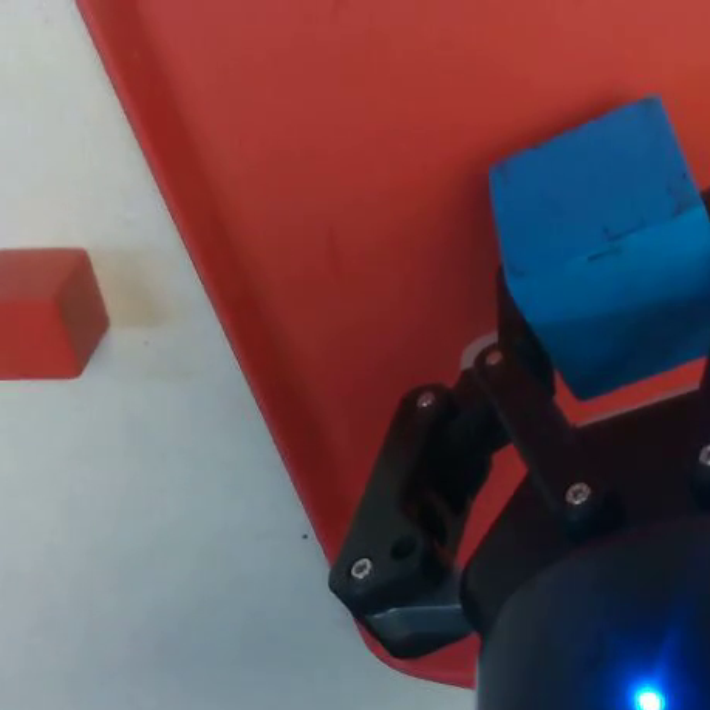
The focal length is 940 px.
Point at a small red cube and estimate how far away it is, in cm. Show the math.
Position in the image: (42, 310)
Edges: (51, 248), (51, 379)
Apparent size = 379 − 248 = 131 px
Actual size ≈ 4.1 cm
Distance = focal length × actual size ÷ apparent size = 940 × 4.1 ÷ 131 = 29.4 cm
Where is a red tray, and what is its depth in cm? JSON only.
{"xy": [303, 186], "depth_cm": 28.1}
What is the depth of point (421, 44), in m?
0.259
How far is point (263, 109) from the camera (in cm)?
26.7
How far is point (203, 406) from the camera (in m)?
0.330
